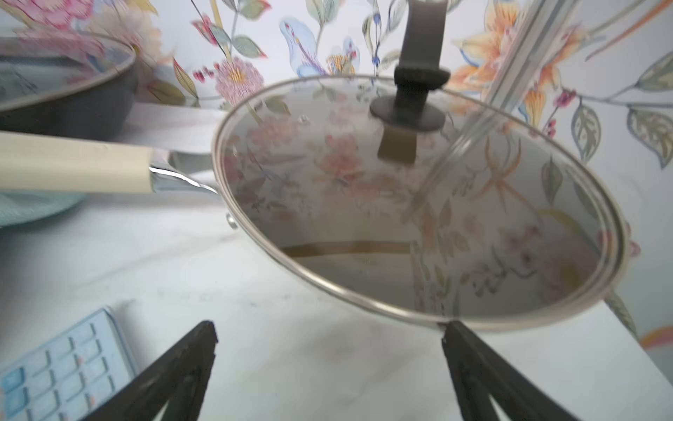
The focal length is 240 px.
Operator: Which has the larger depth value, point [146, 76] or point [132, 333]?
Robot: I'd go with point [146, 76].
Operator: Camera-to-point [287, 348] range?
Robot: Its depth is about 0.166 meters.
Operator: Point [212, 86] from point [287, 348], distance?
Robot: About 0.445 meters apart.
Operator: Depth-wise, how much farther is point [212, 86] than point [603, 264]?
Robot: Around 0.312 meters deeper.
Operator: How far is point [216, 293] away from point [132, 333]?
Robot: They're about 0.056 meters apart.
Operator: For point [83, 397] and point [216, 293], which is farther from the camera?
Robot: Point [216, 293] is the more distant one.
